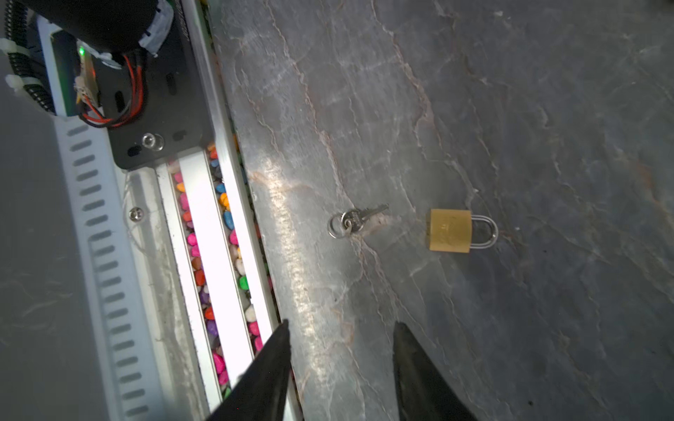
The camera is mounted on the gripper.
### How far away from the fingertips is the flat key near x=359, y=219, in centimeters? A rough figure will do. Write numbers in words.
Eight centimetres.

